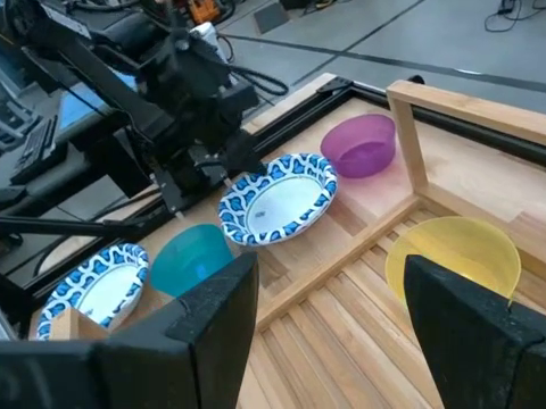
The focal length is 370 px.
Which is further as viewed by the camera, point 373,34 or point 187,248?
point 373,34

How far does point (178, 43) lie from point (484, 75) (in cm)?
242.0

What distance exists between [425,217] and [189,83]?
33.1 centimetres

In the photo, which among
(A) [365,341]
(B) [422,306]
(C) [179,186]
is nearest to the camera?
(B) [422,306]

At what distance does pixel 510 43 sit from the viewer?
2404 millimetres

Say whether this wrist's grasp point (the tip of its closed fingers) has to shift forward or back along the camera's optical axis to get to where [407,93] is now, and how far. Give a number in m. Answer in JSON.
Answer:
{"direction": "forward", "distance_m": 0.245}

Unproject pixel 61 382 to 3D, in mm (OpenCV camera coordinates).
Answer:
(-20, 17, 35)

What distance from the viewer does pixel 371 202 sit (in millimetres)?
514

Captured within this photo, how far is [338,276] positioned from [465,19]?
3392mm

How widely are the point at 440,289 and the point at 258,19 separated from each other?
20.149 ft

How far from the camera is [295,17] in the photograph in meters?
5.325

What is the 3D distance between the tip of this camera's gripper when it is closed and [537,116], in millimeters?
237

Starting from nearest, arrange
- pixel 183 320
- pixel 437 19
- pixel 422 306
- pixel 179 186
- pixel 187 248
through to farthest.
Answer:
pixel 183 320 → pixel 422 306 → pixel 187 248 → pixel 179 186 → pixel 437 19

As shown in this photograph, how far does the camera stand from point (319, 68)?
349.8 cm

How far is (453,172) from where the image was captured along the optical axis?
48.7 centimetres

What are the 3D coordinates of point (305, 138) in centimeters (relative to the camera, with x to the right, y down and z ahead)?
(6.6, -13.2, 72.8)

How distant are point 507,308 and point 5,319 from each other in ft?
2.422

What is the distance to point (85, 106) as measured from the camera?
3.358ft

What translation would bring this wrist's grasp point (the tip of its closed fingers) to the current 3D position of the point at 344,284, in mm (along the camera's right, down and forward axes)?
(66, 75, 320)

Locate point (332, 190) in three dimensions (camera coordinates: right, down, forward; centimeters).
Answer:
(8.3, -1.9, 49.8)

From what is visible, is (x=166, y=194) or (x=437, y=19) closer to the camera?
(x=166, y=194)

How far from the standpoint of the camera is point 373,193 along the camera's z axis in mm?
526

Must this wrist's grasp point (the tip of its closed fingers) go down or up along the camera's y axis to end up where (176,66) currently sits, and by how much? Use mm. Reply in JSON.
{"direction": "up", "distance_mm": 180}

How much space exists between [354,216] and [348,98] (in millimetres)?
355

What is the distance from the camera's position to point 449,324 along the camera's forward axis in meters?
0.075

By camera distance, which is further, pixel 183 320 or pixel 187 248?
pixel 187 248

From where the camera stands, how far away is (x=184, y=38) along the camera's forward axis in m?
0.438
